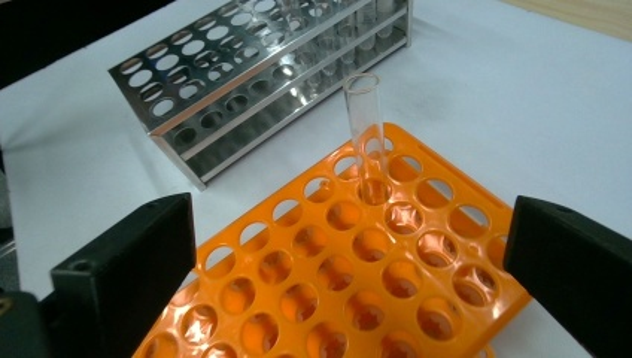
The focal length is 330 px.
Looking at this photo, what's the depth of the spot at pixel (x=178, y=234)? Around 8.3cm.
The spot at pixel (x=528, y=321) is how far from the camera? The camera is 17.3cm from the spot at pixel (x=528, y=321).
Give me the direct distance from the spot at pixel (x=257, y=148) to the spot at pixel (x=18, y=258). Approximately 21.6cm.
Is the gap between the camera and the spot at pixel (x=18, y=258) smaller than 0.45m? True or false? true
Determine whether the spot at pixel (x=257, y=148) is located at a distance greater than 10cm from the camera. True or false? true
